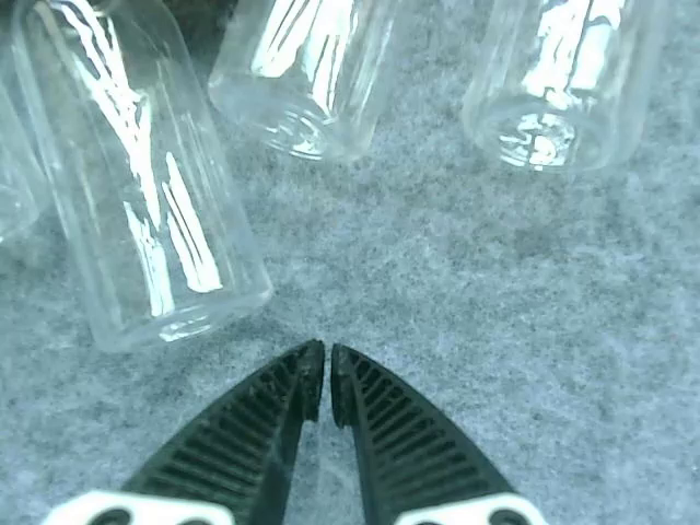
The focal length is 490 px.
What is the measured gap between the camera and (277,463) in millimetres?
90

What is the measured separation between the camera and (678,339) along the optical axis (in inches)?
5.22

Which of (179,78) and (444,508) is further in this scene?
(179,78)

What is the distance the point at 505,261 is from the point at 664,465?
6.6 centimetres

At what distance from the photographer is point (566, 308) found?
5.33 inches

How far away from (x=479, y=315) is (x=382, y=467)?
61 millimetres

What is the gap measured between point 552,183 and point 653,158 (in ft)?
0.096

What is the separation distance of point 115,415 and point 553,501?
11.9 cm

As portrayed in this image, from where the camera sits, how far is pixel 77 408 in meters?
0.137

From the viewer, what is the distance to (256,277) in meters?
0.140

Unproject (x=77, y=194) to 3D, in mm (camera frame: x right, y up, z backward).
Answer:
(-84, 20, -146)

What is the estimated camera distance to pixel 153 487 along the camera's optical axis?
0.268 feet

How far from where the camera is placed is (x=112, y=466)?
13.4 centimetres

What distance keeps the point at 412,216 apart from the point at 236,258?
5.2cm

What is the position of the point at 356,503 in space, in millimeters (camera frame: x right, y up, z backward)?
(-2, -63, -129)

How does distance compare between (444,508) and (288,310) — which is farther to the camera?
(288,310)

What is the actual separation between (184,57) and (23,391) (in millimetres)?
107

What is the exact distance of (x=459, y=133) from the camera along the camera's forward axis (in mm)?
144

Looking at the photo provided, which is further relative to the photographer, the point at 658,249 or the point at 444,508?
the point at 658,249

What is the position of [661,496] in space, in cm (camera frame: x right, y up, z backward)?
(7.7, -6.0, -12.7)

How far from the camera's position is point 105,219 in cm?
14.4
